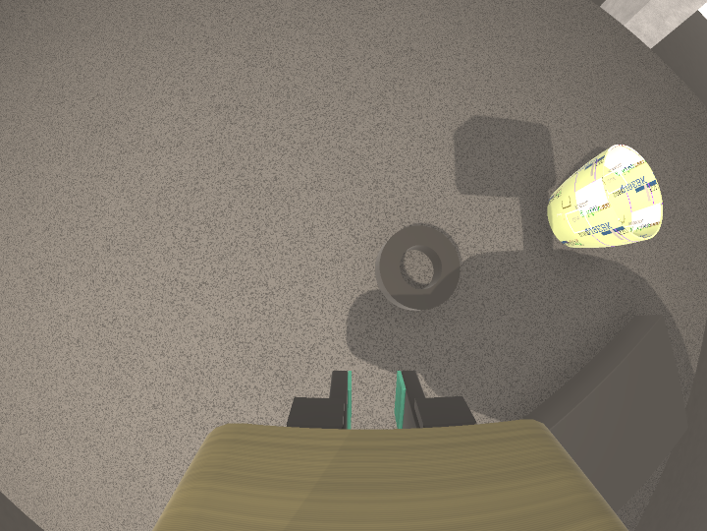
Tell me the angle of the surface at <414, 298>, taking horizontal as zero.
0°.
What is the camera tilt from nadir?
10°.
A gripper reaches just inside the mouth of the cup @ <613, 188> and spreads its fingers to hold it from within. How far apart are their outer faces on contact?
7.4 centimeters.
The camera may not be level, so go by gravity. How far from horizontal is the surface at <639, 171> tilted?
88°.
